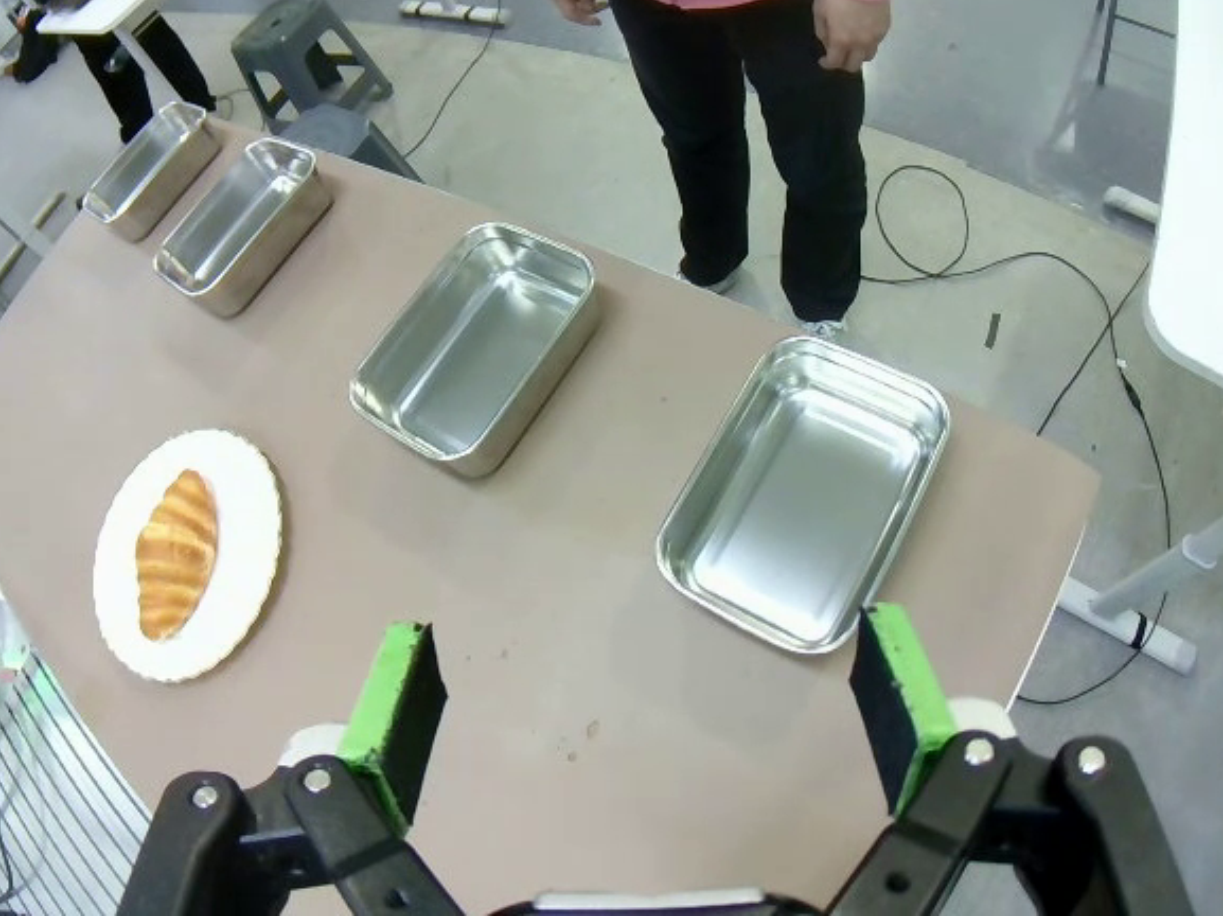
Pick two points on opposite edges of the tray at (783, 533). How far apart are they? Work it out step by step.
Physical size: about 13.5 cm
Edge pixels: (715, 438), (897, 542)
Apparent size = sqrt((897 - 715)^2 + (542 - 438)^2) = 210 px
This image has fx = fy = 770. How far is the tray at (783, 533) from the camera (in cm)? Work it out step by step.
Depth = focal length * physical size / apparent size = 770 * 13.5 / 210 = 49.5 cm
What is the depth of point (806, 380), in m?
0.51
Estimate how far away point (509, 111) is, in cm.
208.3
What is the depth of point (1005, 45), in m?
1.81
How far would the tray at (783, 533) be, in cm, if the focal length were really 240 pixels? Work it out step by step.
Depth = focal length * physical size / apparent size = 240 * 13.5 / 210 = 15.4 cm
